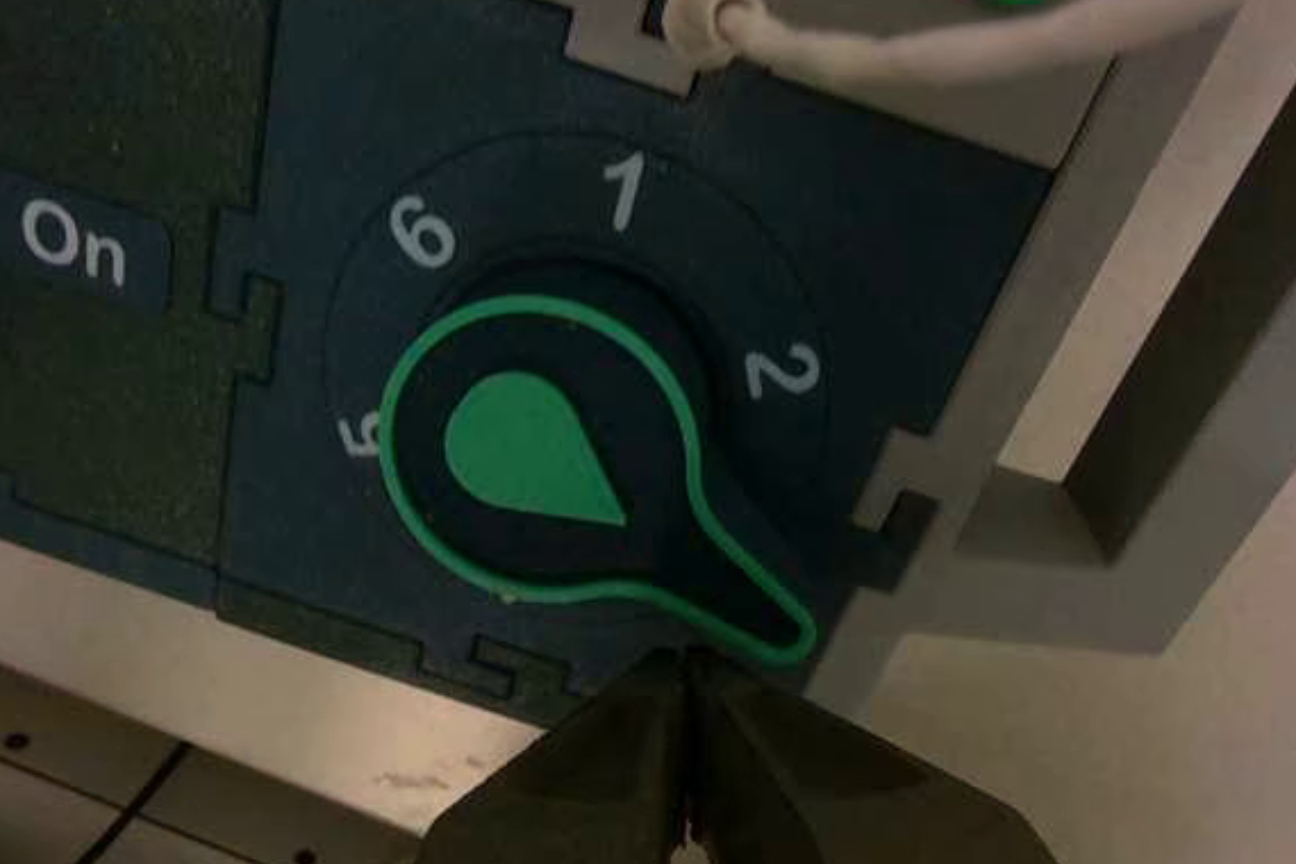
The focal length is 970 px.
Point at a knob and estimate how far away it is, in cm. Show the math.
Pixel: (546, 455)
Edges: (438, 562), (712, 439)
Size in pixels = √((712 − 438)² + (562 − 439)²) = 300 px
Real size ≈ 4.0 cm
Distance from the camera = focal length × real size / size in pixels = 970 × 4.0 / 300 = 12.9 cm
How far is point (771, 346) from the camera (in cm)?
13.2
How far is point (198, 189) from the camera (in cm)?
13.4
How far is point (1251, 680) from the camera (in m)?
0.24
